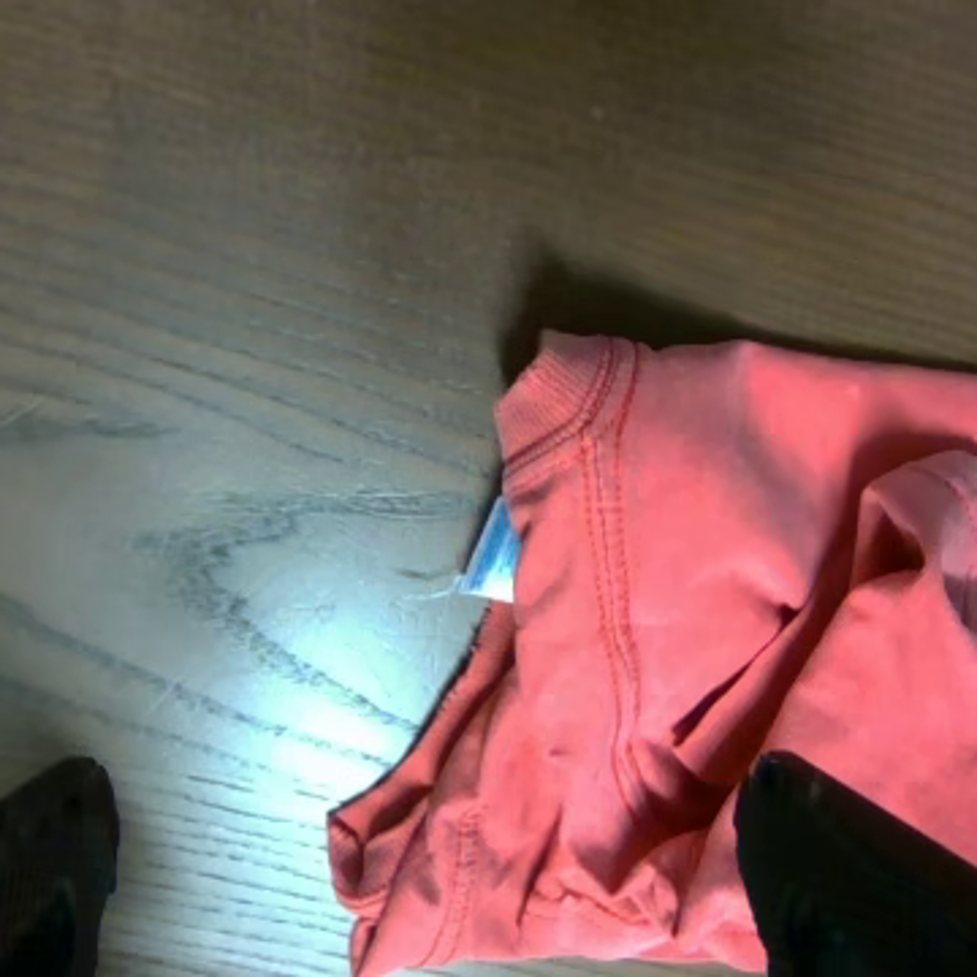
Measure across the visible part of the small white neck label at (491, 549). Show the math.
Actual size ≈ 2.7 cm
Edges: (486, 597), (497, 497)
Apparent size = √((497 − 486)² + (597 − 497)²) = 101 px
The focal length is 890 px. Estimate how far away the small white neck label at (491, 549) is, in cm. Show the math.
Depth = focal length × actual size ÷ apparent size = 890 × 2.7 ÷ 101 = 23.8 cm
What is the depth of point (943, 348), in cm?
22.7
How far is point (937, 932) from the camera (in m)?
0.06
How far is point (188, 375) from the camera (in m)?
0.22
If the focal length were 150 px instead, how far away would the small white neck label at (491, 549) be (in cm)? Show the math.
Depth = focal length × actual size ÷ apparent size = 150 × 2.7 ÷ 101 = 4.0 cm
